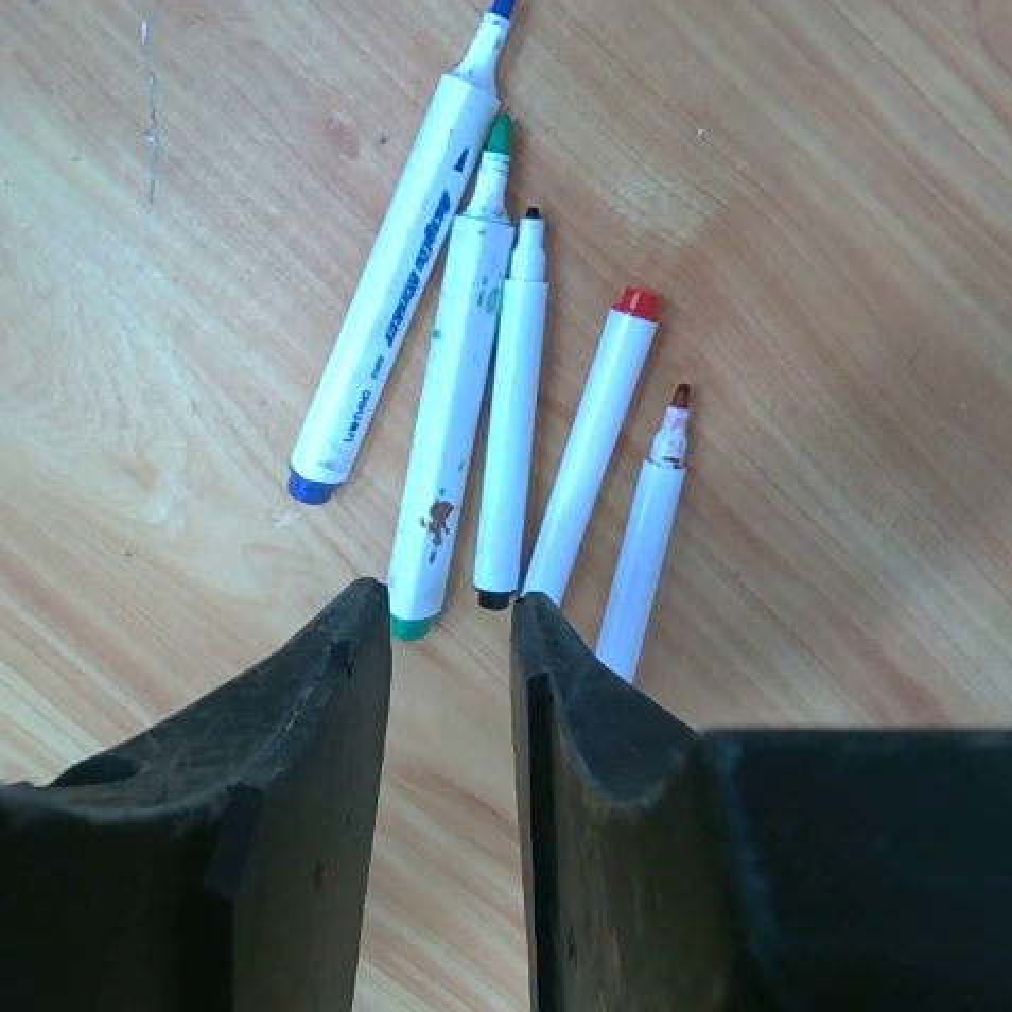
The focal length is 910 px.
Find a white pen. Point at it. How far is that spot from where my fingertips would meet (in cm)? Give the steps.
Where the fingertips would meet: pixel (446, 608), depth ≈ 14.9 cm
White pen: pixel (527, 285), depth ≈ 18.3 cm
Ahead = object depth - fingertip depth = 18.3 - 14.9 = 3.4 cm
Right of the fingertips ≈ 1.5 cm
Down from the fingertips ≈ -6.1 cm
Total distance = sqrt(ahead^2 + right^2 + down^2) = sqrt(3.4^2 + 1.5^2 + (-6.1)^2) = 7.1 cm
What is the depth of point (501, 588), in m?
0.20
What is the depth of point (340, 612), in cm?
13.0
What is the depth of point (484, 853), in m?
0.23
